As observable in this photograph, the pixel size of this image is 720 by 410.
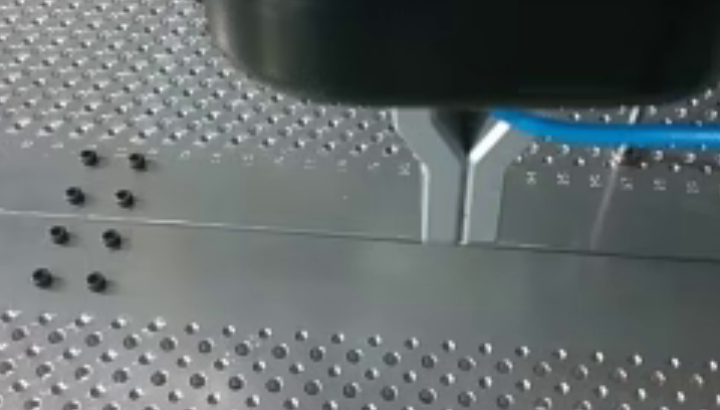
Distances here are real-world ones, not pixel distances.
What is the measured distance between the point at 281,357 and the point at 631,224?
22.2 centimetres

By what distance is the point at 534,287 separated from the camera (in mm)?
519

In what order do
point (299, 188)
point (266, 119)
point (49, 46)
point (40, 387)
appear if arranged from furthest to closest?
point (49, 46) > point (266, 119) > point (299, 188) > point (40, 387)

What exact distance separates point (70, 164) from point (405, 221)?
0.212 metres

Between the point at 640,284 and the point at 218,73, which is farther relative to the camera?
the point at 218,73

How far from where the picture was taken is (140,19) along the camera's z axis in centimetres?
66.5

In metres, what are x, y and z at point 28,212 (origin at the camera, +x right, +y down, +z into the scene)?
(-0.197, 0.004, 0.554)

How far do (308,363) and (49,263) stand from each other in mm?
163

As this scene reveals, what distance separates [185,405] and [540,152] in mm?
268

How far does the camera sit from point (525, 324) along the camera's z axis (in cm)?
50.4

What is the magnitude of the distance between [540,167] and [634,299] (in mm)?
107

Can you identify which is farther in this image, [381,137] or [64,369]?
[381,137]

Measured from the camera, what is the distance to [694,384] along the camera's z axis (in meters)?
0.480

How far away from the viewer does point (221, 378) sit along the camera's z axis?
486mm

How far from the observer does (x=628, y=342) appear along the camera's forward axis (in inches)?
19.54

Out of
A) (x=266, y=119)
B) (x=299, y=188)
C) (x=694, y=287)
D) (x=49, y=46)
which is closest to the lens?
(x=694, y=287)

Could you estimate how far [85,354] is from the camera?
495 mm

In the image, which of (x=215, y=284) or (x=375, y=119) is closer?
(x=215, y=284)

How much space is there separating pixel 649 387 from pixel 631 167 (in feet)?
0.506

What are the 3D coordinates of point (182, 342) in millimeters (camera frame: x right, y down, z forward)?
(-95, 73, 499)

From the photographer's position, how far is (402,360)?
0.490 meters

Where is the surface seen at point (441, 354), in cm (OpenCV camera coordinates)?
(4.4, 8.0, 49.3)

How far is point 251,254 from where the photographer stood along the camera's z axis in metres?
0.534
